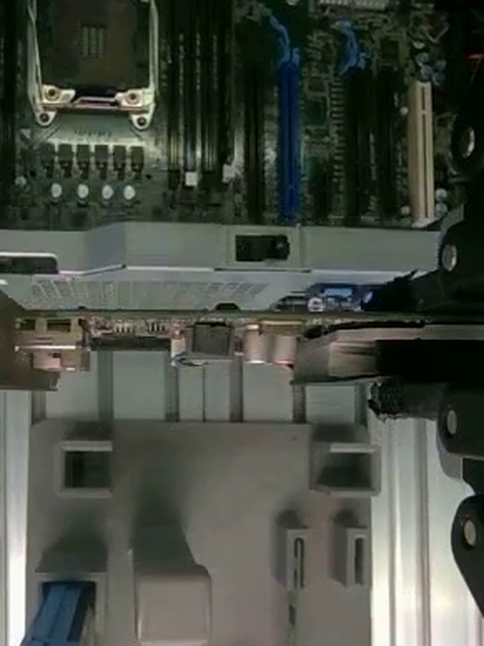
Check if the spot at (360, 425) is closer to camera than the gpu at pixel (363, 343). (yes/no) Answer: No.
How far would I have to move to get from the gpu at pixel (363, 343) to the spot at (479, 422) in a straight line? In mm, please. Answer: Around 47 mm.
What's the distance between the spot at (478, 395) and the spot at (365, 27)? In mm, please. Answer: Around 381 mm.
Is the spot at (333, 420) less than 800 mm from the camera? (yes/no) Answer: Yes.
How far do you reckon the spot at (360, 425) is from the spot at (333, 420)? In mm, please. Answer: Around 17 mm.
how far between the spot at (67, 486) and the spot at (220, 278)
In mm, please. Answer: Around 158 mm.
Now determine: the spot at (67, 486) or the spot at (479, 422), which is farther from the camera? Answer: The spot at (67, 486).
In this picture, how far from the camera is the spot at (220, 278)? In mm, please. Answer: Around 251 mm.
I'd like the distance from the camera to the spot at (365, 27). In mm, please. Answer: Around 425 mm.
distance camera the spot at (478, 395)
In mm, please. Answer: Around 99 mm.
